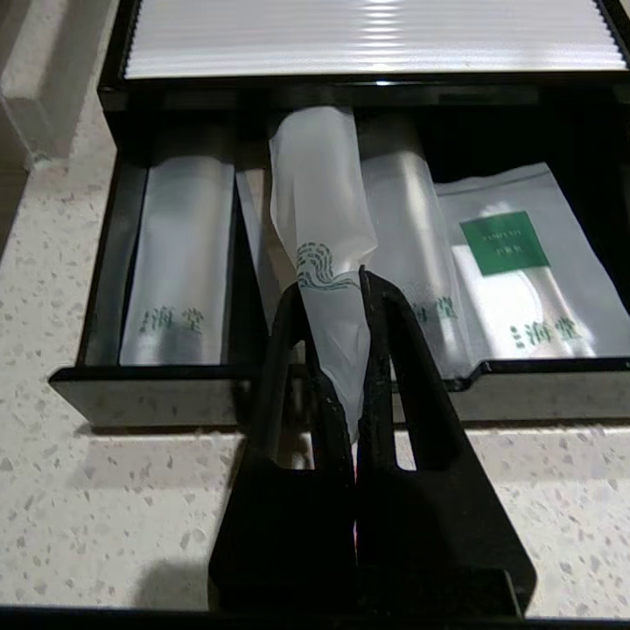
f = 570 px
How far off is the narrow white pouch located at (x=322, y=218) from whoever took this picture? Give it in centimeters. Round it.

15 centimeters from the camera.

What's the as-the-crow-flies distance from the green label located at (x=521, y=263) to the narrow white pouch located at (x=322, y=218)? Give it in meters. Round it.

0.11 meters or so.

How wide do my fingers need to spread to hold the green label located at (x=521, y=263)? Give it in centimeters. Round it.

I'd put it at 3 centimeters.

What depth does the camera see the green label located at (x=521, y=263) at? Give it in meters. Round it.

The camera is 0.22 meters from the green label located at (x=521, y=263).

